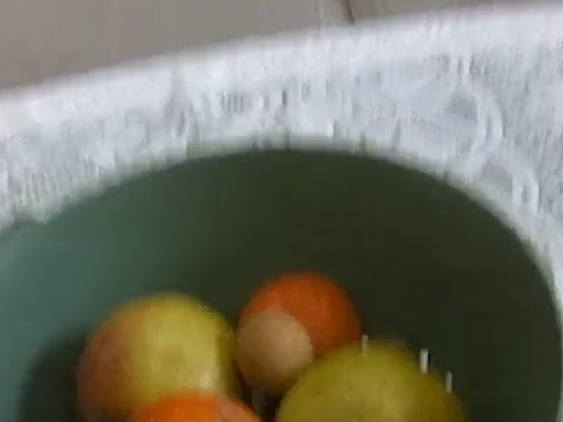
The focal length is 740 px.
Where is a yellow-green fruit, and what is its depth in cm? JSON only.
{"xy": [161, 346], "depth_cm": 24.5}
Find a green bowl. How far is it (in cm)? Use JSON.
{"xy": [439, 274], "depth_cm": 24.9}
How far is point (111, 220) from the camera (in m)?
0.28
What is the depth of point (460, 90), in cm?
43.4
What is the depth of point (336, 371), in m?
0.22
